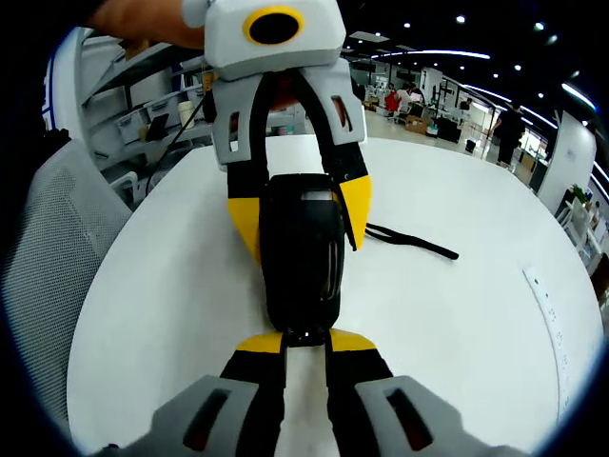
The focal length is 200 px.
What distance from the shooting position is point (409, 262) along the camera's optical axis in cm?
17.0

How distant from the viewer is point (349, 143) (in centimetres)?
10.9

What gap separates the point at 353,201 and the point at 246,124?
80 mm

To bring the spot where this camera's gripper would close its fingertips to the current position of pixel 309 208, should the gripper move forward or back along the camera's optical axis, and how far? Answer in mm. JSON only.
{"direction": "back", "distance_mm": 31}

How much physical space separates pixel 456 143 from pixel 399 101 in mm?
1669

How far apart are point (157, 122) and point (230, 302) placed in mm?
1237

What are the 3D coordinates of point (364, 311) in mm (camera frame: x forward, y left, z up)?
(138, -42, -57)

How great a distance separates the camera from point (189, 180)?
292 millimetres

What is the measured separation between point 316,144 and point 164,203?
31.5cm

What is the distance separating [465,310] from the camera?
12.8cm

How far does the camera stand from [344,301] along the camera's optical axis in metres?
0.145

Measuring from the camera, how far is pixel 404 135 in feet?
10.069

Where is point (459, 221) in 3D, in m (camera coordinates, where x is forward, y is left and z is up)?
(0.217, -0.206, 0.019)

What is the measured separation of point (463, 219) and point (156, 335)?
372 millimetres

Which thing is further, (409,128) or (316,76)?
(409,128)

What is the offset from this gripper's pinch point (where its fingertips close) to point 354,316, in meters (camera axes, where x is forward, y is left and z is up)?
(0.010, -0.030, 0.003)

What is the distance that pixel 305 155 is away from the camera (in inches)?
13.65

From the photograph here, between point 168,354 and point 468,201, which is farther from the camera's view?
point 468,201

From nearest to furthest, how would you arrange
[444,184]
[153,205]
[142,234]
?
[142,234]
[153,205]
[444,184]

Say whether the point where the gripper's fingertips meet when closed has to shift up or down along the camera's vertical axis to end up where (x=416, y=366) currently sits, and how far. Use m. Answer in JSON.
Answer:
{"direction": "down", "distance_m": 0.029}

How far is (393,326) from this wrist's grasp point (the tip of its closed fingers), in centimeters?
5.9

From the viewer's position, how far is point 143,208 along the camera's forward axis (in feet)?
0.780

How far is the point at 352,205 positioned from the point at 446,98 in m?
6.024

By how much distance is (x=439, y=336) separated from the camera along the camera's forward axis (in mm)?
116

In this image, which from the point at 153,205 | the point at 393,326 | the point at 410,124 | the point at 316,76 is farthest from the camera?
the point at 410,124

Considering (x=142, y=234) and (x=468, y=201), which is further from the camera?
(x=468, y=201)

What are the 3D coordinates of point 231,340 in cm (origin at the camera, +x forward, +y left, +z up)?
(12.0, 5.3, -7.4)
